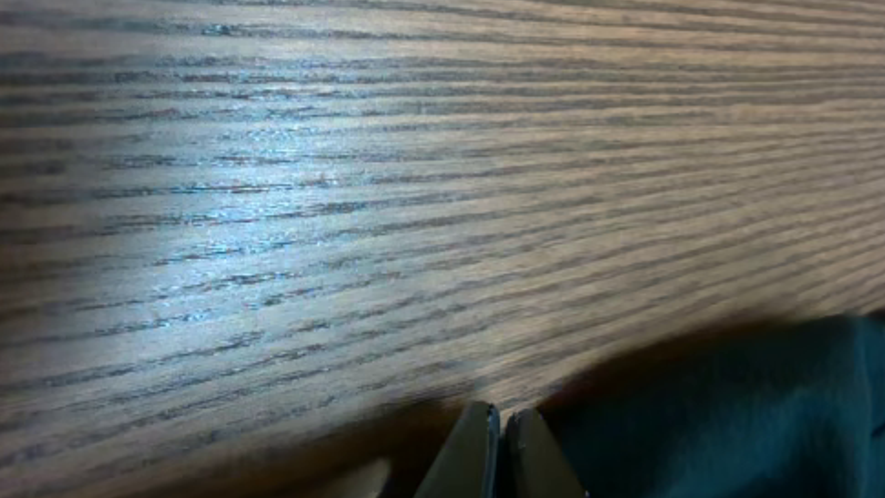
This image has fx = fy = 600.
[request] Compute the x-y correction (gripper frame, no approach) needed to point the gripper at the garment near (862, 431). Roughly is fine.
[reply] Move 10 cm to the right and 5 cm down.
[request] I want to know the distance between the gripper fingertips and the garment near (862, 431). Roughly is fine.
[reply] That's about 12 cm.
